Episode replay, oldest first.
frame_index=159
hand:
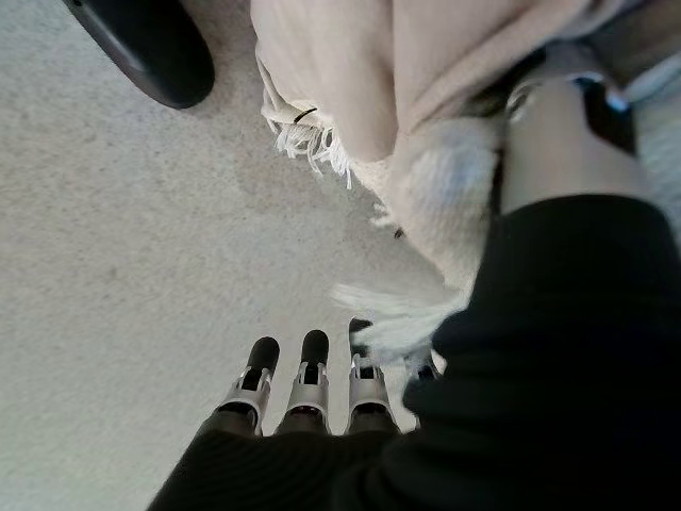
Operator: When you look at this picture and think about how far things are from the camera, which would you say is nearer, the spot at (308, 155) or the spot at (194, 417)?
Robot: The spot at (308, 155)
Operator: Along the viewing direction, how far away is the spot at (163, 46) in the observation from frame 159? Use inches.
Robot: 9.2 inches
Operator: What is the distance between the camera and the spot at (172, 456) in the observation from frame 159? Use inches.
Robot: 17.2 inches
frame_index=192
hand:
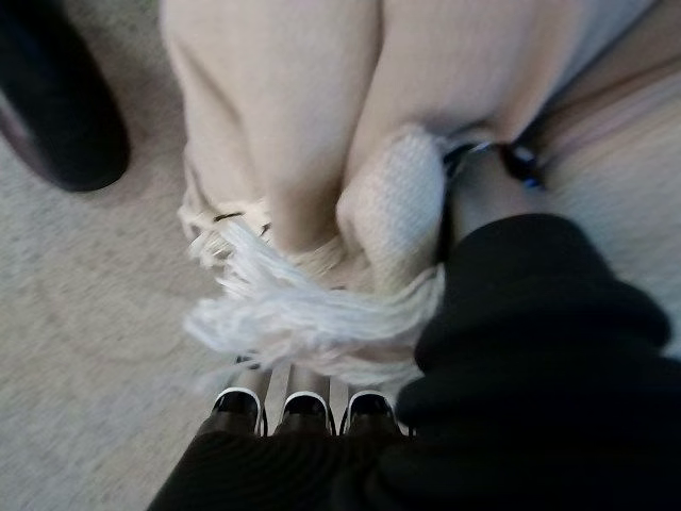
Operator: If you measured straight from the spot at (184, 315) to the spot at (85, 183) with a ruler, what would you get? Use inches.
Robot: 4.2 inches
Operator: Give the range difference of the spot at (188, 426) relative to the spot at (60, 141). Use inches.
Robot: 1.9 inches
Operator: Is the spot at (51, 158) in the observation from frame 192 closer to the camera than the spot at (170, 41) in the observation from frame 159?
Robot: Yes
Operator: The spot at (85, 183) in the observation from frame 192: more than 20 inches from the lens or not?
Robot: No
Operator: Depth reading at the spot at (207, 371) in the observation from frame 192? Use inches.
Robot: 9.7 inches
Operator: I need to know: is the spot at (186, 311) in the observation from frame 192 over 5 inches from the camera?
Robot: Yes
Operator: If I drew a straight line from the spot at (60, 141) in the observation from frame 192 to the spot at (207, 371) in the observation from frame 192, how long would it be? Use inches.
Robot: 7.0 inches
